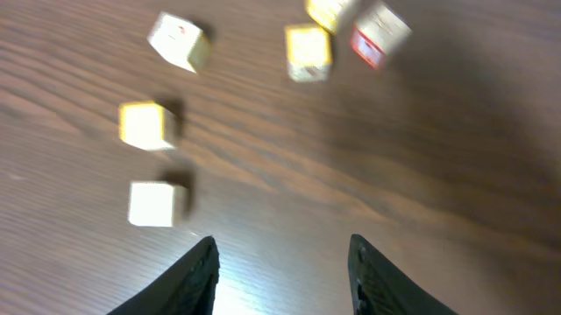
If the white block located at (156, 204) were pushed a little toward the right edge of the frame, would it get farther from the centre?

no

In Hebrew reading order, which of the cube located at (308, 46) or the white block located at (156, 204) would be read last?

the white block

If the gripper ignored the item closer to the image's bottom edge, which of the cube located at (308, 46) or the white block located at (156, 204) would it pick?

the cube

